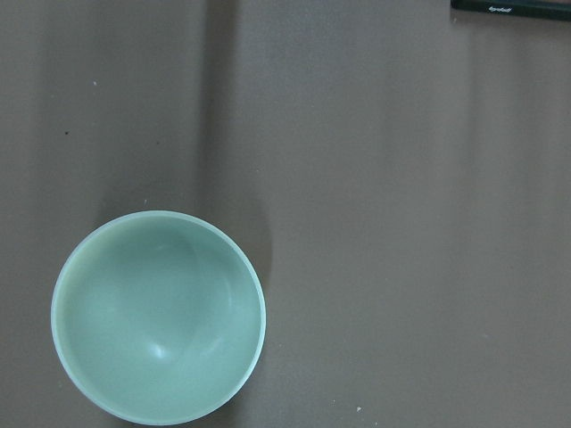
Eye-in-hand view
### What depth does the camera see the point at (x=413, y=225) at?
312 mm

### camera to the point at (x=99, y=153) distance pls
313 mm

### I'm checking: the point at (x=426, y=18) further than 200 mm from the camera? (yes/no)
yes

### How far away from the viewer does the point at (x=24, y=67) sit?
312 mm

### what is distance of the point at (x=118, y=177) to the camera
314 mm

### Distance of the point at (x=482, y=309) from camera < 100 mm? (yes/no)
no

